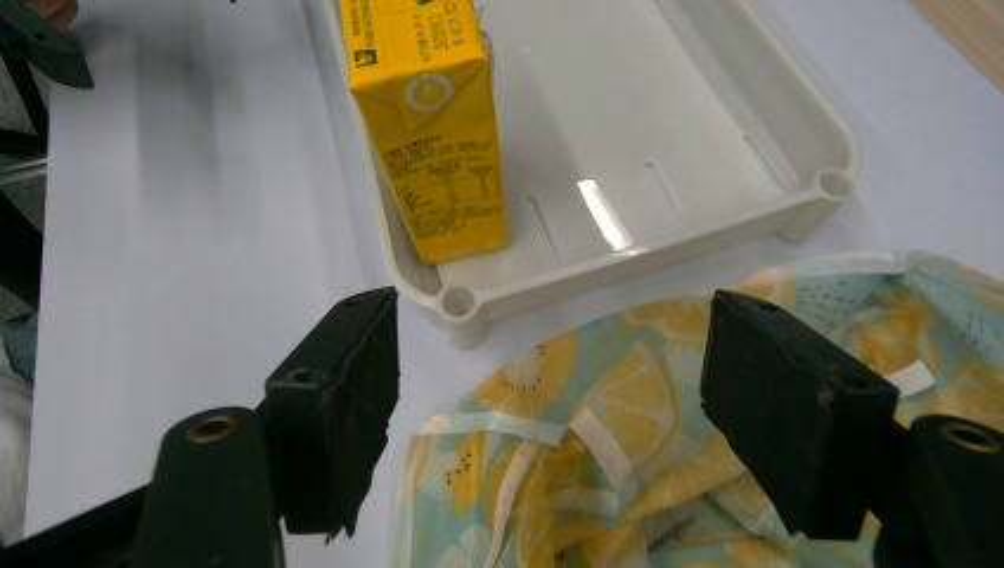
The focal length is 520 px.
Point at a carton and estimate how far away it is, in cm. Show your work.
Location: (432, 131)
Edges: (370, 135), (495, 118)
Apparent span = √((495 − 370)² + (135 − 118)²) = 126 px
Physical span ≈ 4.0 cm
Distance from the camera = focal length × physical span / apparent span = 520 × 4.0 / 126 = 16.5 cm
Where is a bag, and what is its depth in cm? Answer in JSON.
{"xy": [640, 401], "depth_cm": 14.5}
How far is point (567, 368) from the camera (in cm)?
17.7
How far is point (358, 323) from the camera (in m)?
0.084
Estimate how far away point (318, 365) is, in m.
0.071
